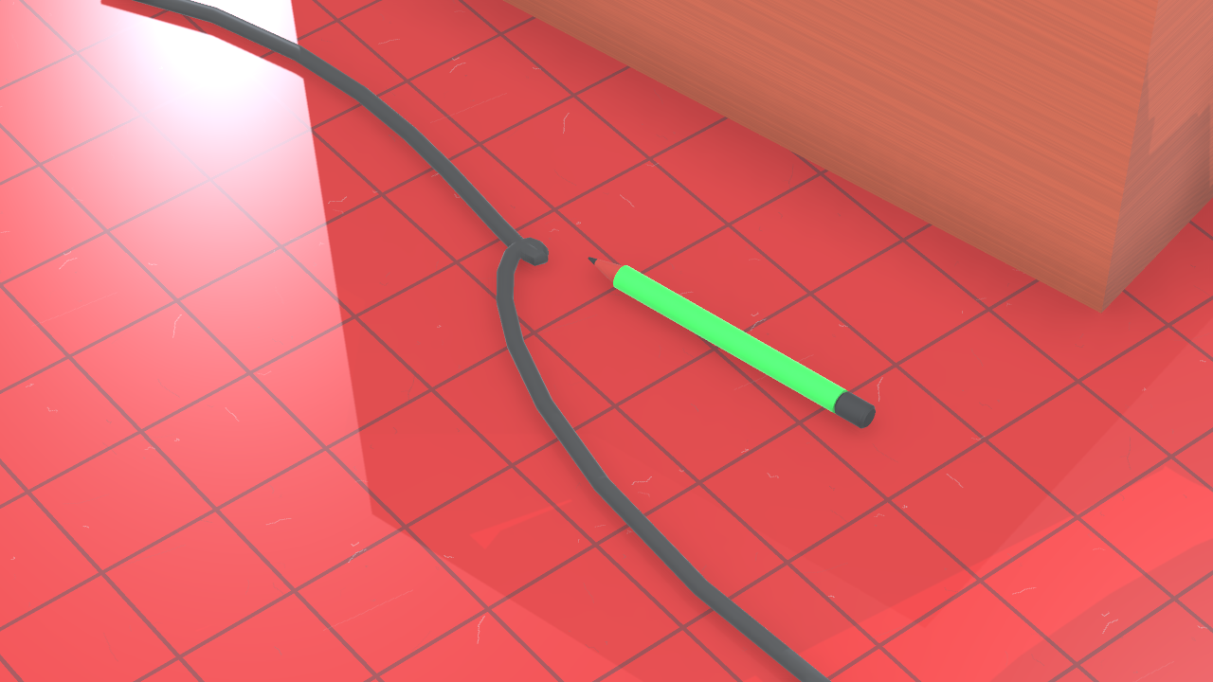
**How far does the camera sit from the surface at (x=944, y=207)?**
Around 122.3 centimetres

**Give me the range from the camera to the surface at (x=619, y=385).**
Around 117.1 centimetres

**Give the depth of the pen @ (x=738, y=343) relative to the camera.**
Around 117.6 centimetres

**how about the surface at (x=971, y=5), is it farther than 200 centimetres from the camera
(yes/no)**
No

